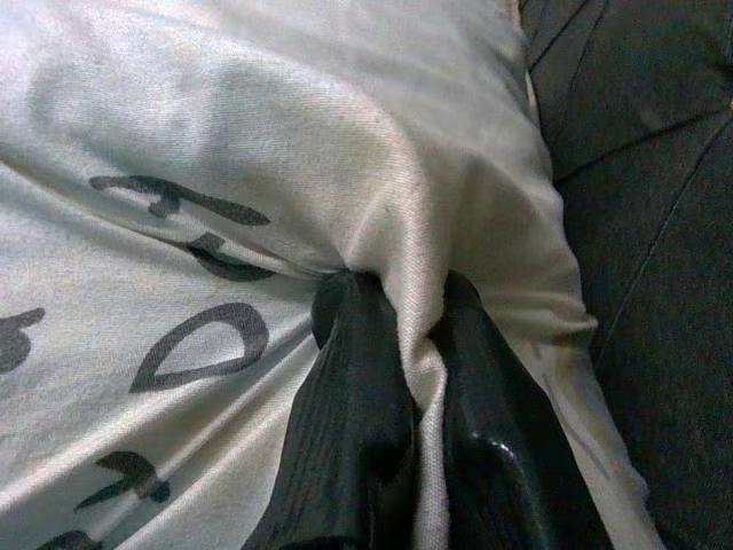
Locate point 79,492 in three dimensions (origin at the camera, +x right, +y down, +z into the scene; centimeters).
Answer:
(-5.1, 3.9, 8.3)

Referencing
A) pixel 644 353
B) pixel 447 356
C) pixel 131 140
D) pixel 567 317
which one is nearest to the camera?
pixel 447 356

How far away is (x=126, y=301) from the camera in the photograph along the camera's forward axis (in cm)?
9.4

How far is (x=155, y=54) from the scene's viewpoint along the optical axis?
84 mm

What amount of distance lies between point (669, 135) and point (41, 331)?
0.34 metres

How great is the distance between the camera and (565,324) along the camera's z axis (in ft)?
0.45

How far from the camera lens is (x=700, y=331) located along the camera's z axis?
9.18 inches

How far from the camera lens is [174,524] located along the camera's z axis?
0.08 m

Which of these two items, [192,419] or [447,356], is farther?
[192,419]

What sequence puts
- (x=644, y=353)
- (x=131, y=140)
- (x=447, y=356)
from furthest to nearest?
(x=644, y=353)
(x=131, y=140)
(x=447, y=356)

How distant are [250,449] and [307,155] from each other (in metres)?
0.06

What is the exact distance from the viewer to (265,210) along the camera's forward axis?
0.295 feet

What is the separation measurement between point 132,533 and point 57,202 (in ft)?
0.21

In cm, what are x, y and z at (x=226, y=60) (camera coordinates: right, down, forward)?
(-2.4, -3.6, 7.9)

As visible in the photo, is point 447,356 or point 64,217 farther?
point 64,217

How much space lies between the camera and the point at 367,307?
0.07 meters

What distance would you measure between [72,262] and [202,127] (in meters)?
0.04

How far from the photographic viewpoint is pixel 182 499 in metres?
0.08

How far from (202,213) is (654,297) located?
26.7cm

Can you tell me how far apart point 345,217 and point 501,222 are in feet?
0.14

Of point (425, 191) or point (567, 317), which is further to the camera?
point (567, 317)

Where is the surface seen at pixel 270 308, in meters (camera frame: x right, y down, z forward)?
(-0.021, 0.008, 0.099)

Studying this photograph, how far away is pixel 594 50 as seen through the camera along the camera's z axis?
437 millimetres
